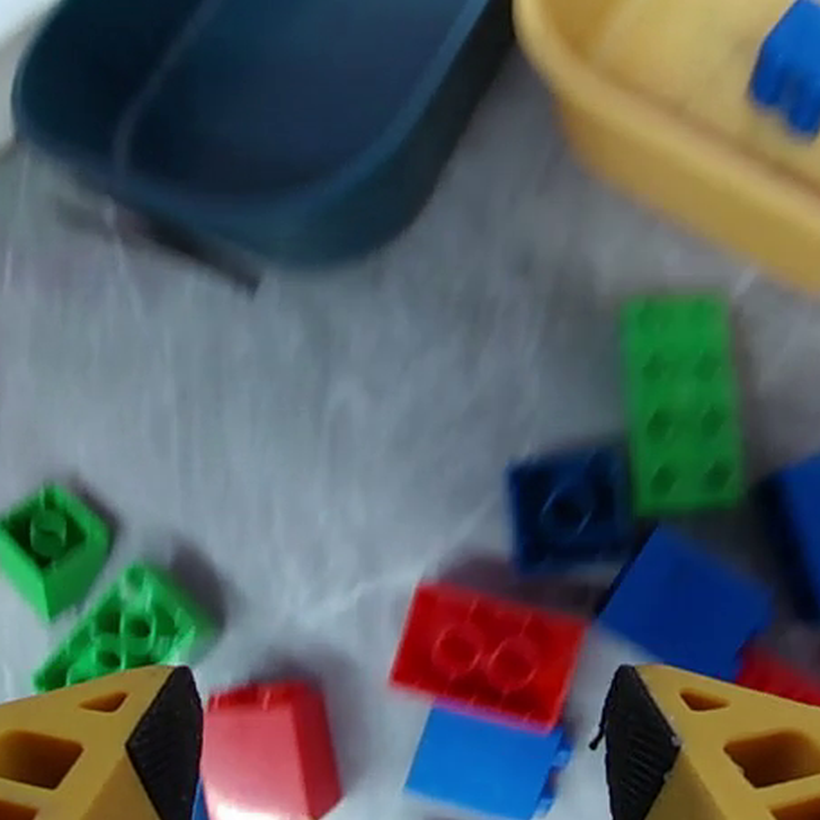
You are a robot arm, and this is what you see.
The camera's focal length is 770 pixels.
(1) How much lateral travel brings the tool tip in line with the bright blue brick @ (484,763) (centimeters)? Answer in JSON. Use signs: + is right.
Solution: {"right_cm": 2.3}
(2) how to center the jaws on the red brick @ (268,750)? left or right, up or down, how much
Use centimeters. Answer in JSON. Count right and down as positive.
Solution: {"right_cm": -3.7, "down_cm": 10.4}
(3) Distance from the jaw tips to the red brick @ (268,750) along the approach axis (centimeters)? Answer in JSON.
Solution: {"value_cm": 5.3}
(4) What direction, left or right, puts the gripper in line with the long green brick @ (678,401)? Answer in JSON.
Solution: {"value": "right"}
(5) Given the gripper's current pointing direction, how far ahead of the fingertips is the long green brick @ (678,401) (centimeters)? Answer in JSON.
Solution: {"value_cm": 11.5}
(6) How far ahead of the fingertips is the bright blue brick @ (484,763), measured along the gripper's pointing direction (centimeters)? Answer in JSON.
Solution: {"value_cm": 5.2}
